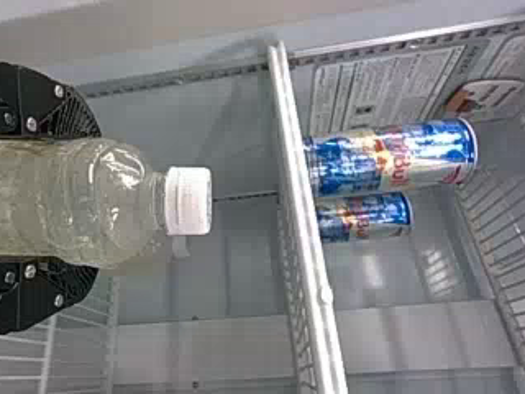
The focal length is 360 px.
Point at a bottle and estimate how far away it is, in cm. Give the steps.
Location: (69, 201)
Endpoints: (65, 142), (65, 260)
Size in pixels = 260 - 142 = 118 px
Actual size: about 4.9 cm
Depth = focal length * actual size / size in pixels = 360 * 4.9 / 118 = 14.9 cm
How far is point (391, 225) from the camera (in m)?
0.398
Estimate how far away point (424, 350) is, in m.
0.477
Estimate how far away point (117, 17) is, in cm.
29.7
